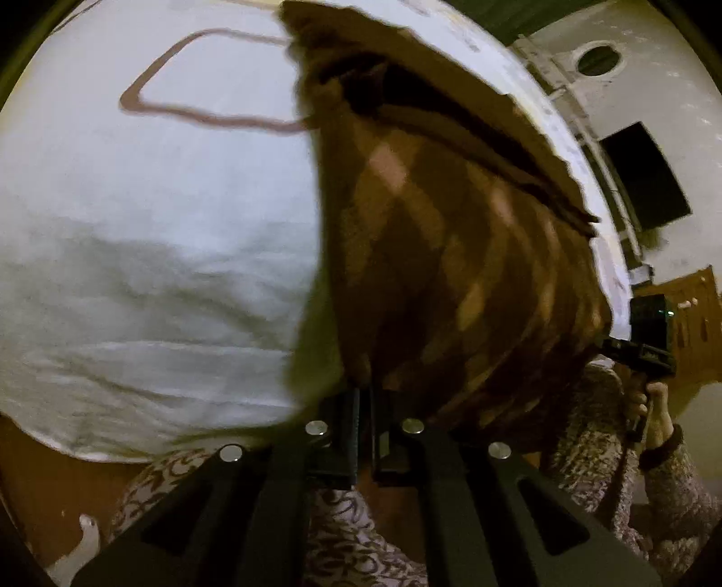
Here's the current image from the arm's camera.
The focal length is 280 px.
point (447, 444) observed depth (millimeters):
68
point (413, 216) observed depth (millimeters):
103
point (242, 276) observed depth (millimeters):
76
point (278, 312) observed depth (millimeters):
90
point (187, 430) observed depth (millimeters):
89
